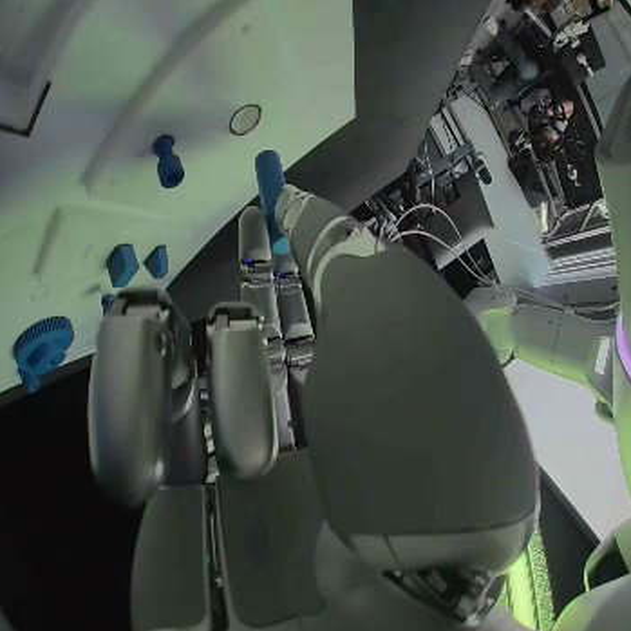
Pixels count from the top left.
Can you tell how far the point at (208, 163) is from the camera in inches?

5.5 inches

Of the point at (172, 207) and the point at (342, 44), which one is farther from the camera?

the point at (172, 207)

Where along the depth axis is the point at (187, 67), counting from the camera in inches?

2.9 inches

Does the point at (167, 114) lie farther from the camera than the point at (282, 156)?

no

